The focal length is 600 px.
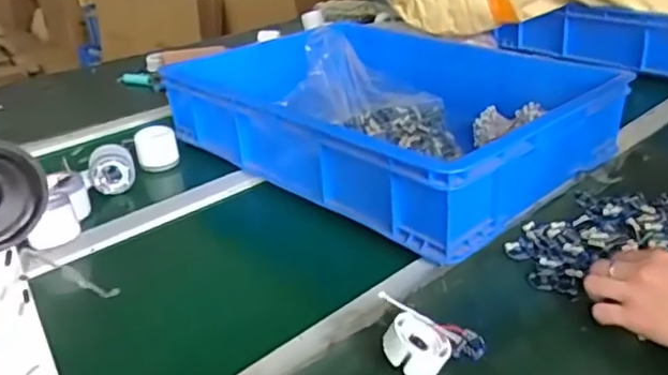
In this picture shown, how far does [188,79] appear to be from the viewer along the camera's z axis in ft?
3.04

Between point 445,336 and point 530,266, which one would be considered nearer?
point 445,336

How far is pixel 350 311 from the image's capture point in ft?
1.88

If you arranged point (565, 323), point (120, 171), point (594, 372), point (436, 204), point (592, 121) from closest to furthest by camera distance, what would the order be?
point (594, 372)
point (565, 323)
point (436, 204)
point (592, 121)
point (120, 171)

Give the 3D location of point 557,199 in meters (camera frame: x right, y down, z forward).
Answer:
(0.278, 0.015, 0.742)

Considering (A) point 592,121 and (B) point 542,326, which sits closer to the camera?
(B) point 542,326

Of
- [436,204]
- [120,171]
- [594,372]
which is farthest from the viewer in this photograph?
[120,171]

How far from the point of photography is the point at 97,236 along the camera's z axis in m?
0.75

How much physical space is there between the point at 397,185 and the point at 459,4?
2.286ft

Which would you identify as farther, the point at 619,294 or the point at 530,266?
the point at 530,266

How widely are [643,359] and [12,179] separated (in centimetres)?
49.1

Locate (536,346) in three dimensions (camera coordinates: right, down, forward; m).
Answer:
(0.182, 0.143, 0.536)

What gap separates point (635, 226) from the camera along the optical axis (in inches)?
26.25

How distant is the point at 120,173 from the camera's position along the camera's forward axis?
2.814ft

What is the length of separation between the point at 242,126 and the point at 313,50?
19.5 centimetres

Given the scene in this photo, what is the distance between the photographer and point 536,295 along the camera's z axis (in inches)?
23.74

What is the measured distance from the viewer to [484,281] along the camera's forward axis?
2.056 ft

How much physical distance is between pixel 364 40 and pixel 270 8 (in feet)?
4.59

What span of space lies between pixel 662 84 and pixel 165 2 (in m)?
2.23

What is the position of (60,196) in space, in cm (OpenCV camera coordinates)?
(-33.2, 1.1, 75.3)

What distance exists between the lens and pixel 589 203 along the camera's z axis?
0.74 m

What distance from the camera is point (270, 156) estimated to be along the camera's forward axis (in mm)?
844

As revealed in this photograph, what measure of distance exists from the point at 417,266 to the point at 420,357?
156 mm
